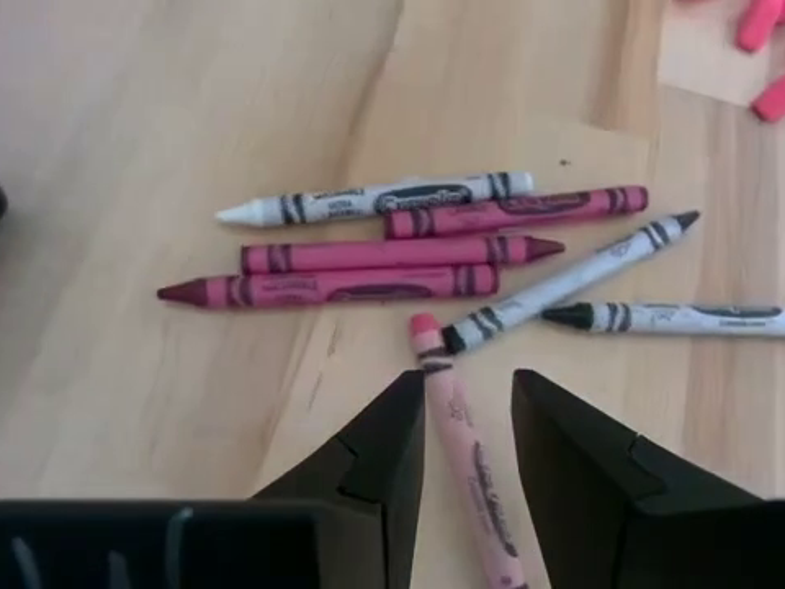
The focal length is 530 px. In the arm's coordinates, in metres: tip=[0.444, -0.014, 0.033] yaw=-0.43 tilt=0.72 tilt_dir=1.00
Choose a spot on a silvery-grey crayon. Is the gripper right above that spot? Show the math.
Silvery-grey crayon: at (497, 318)
Going straight down, the gripper lands at: (448, 410)
Gap right in the image ≈ 0.013 m
Gap up in the image ≈ 0.025 m
Image right, in the arm's axes = (cos(yaw), sin(yaw)) = (cos(-0.43), sin(-0.43)) = (0.909, -0.417)
Image up, in the arm's axes = (-sin(yaw), cos(yaw)) = (0.417, 0.909)
Move = gap right × image right + gap up × image up = 0.013 × (0.909, -0.417) + 0.025 × (0.417, 0.909) = (0.022, 0.017) m
Target = tip + move = (0.444, -0.014) + (0.022, 0.017) = (0.466, 0.003) m
Length of the move = √(0.022² + 0.017²) = 0.028 m
Lined up (within 0.02 m)? 0.028 ≥ 0.02, so no
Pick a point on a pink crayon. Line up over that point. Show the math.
Pink crayon: at (447, 393)
Going straight down, the gripper lands at: (448, 410)
Gap right in the image ≈ -0.001 m
Gap up in the image ≈ 0.005 m
Image right, in the arm's axes = (cos(yaw), sin(yaw)) = (cos(-0.43), sin(-0.43)) = (0.909, -0.417)
Image up, in the arm's axes = (-sin(yaw), cos(yaw)) = (0.417, 0.909)
Move = gap right × image right + gap up × image up = -0.001 × (0.909, -0.417) + 0.005 × (0.417, 0.909) = (0.001, 0.005) m
Target = tip + move = (0.444, -0.014) + (0.001, 0.005) = (0.445, -0.009) m
Length of the move = √(0.001² + 0.005²) = 0.005 m
Already lined up (within 0.02 m)? 0.005 < 0.02, so yes
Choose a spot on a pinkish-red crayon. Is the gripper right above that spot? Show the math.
Pinkish-red crayon: at (522, 211)
Going straight down, the gripper lands at: (448, 410)
Gap right in the image ≈ 0.022 m
Gap up in the image ≈ 0.057 m
Image right, in the arm's axes = (cos(yaw), sin(yaw)) = (cos(-0.43), sin(-0.43)) = (0.909, -0.417)
Image up, in the arm's axes = (-sin(yaw), cos(yaw)) = (0.417, 0.909)
Move = gap right × image right + gap up × image up = 0.022 × (0.909, -0.417) + 0.057 × (0.417, 0.909) = (0.044, 0.043) m
Target = tip + move = (0.444, -0.014) + (0.044, 0.043) = (0.488, 0.029) m
Length of the move = √(0.044² + 0.043²) = 0.062 m
Lined up (within 0.02 m)? 0.062 ≥ 0.02, so no
